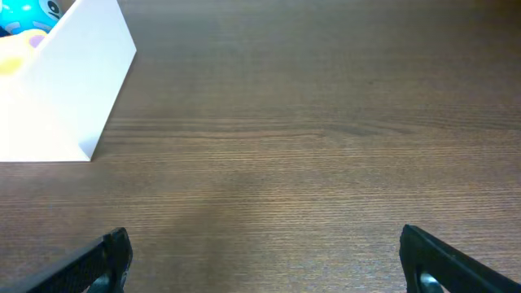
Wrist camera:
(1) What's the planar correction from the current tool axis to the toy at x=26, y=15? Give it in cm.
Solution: left: 24.6 cm, up: 8.2 cm
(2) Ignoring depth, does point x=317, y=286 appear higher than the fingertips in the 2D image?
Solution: no
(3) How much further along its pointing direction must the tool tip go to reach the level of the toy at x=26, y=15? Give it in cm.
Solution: 23.5 cm
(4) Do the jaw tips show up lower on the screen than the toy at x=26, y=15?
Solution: yes
